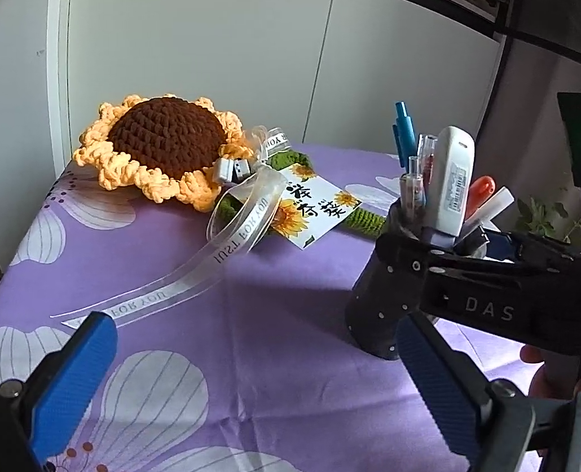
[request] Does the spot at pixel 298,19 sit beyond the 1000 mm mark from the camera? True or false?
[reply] False
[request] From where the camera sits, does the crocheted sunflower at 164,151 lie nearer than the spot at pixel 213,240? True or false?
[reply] False
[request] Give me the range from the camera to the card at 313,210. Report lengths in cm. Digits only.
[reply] 32.7
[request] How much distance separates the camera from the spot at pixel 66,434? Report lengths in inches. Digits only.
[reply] 2.6
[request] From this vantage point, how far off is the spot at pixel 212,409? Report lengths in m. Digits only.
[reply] 0.179
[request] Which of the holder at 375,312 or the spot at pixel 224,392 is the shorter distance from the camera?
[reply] spot at pixel 224,392
